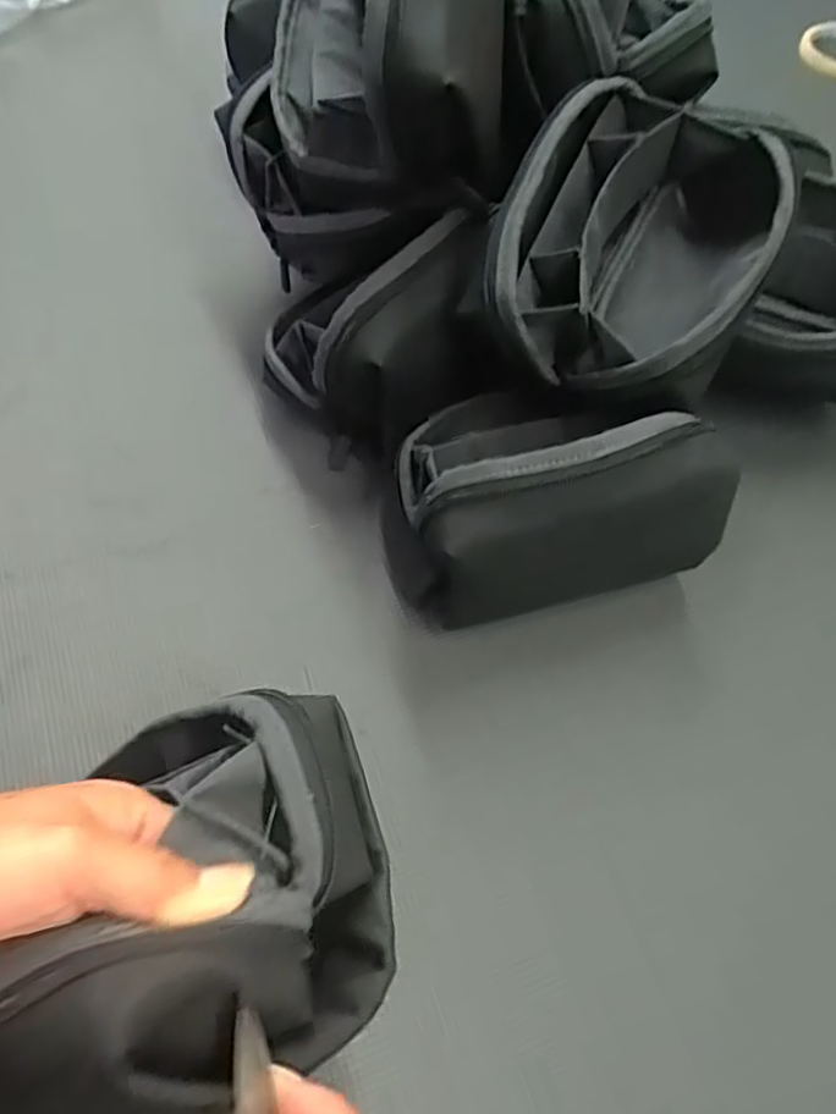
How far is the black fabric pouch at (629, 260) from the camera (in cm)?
40.5
